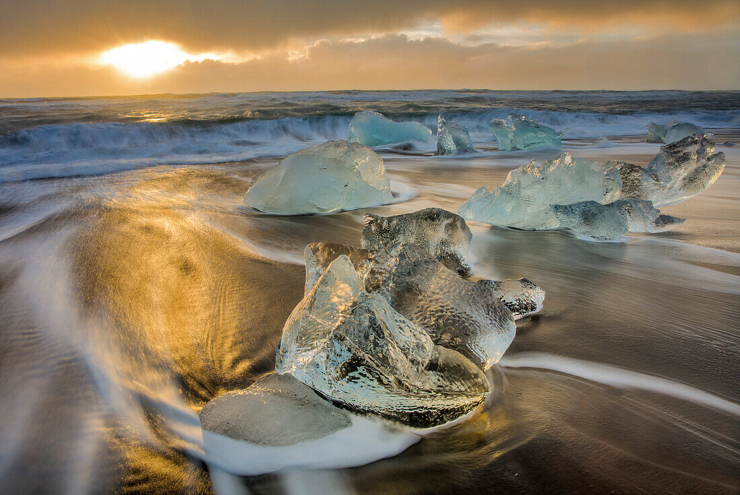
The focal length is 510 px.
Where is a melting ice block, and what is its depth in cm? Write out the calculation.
Position in the image: (438, 296)
Opposite edges: (307, 248), (513, 327)
Apparent size = sqrt((513 - 307)^2 + (327 - 248)^2) = 221 px
Physical size: about 65.0 cm
Distance = focal length * physical size / apparent size = 510 * 65.0 / 221 = 150.0 cm
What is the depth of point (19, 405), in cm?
134.9
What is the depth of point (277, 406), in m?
1.251
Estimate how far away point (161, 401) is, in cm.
137.9
